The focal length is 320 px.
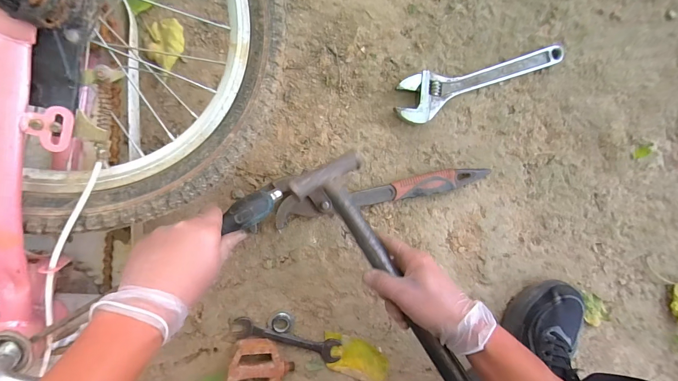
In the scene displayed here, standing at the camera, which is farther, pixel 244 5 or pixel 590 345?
pixel 590 345

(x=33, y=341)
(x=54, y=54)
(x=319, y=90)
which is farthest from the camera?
(x=319, y=90)

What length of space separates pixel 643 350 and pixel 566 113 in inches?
16.79

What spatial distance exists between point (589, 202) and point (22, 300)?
73.8cm

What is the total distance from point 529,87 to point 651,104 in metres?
0.22

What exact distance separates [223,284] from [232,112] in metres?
0.26

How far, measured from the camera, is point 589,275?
0.53 metres

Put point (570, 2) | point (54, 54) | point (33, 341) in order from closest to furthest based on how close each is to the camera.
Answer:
point (54, 54)
point (33, 341)
point (570, 2)

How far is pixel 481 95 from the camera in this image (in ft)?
1.63

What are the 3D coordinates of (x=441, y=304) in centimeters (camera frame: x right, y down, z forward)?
(10.2, 11.4, 31.9)

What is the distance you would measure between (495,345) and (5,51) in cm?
46.0

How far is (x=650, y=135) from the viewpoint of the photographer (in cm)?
54.3

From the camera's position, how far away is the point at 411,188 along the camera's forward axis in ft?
1.53

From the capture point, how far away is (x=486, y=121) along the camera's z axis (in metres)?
0.50

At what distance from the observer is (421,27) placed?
0.49 metres

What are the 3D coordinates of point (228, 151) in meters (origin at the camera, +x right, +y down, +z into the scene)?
(-0.108, -0.039, 0.312)

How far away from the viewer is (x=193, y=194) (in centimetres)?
31.0

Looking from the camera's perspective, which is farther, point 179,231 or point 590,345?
point 590,345

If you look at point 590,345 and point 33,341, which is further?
point 590,345

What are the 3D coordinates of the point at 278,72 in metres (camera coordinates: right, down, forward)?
(-0.061, -0.118, 0.320)

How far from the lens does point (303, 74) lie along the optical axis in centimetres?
46.4

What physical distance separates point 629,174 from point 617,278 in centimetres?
17.5

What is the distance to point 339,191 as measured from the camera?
15.46 inches
